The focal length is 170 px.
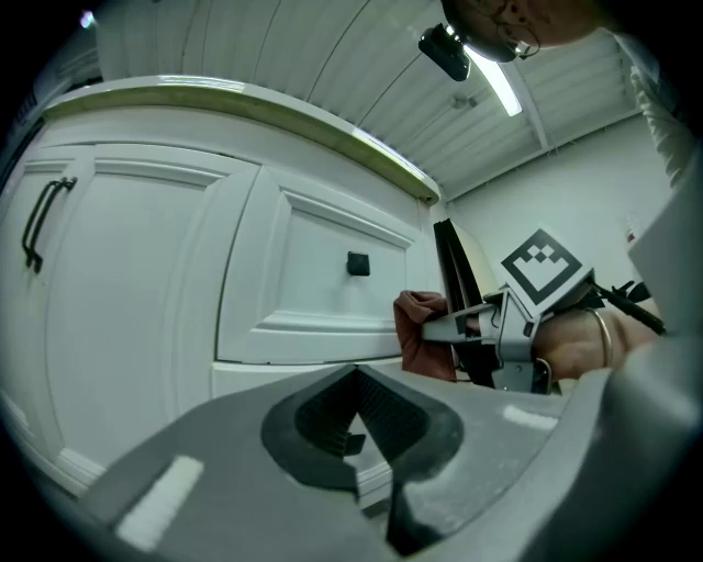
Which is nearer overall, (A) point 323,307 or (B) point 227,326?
(B) point 227,326

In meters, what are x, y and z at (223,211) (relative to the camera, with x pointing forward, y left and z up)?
(0.141, 0.136, 0.074)

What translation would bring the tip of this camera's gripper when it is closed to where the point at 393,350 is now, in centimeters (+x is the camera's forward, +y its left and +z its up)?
(11.1, -5.1, -4.6)

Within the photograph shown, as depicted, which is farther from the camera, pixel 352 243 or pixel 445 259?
pixel 445 259

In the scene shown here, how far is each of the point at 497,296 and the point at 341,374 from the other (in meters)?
0.143

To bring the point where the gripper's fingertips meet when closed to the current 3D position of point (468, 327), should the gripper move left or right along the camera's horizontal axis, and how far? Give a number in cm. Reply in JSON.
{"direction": "right", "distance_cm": 11.1}

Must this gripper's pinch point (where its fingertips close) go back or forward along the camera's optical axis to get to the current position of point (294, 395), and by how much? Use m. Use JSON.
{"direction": "back", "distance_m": 0.044}

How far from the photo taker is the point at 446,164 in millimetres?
2041

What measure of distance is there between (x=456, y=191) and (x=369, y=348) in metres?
3.229

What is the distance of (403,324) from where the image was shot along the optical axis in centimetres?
19.8

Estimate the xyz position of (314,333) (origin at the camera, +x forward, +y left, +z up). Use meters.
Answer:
(0.171, 0.040, -0.056)

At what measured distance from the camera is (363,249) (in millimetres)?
233

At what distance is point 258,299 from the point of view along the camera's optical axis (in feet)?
0.488

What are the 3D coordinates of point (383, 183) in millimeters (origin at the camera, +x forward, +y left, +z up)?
(289, -62, 189)

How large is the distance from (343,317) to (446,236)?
201.5 centimetres

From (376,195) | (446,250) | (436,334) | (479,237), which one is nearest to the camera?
(436,334)

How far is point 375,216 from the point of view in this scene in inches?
9.77

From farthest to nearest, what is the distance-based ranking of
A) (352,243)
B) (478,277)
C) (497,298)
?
(478,277), (352,243), (497,298)

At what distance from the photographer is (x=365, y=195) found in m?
0.253

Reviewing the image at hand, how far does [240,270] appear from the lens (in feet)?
0.471

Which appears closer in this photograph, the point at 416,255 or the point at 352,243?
the point at 352,243

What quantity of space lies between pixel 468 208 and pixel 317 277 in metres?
3.070

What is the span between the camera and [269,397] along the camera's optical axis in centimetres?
6.2

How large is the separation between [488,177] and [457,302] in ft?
7.004

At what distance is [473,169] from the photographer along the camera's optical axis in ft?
6.534

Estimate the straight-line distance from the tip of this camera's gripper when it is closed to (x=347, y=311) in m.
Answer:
0.096

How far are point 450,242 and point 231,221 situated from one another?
2.045 metres
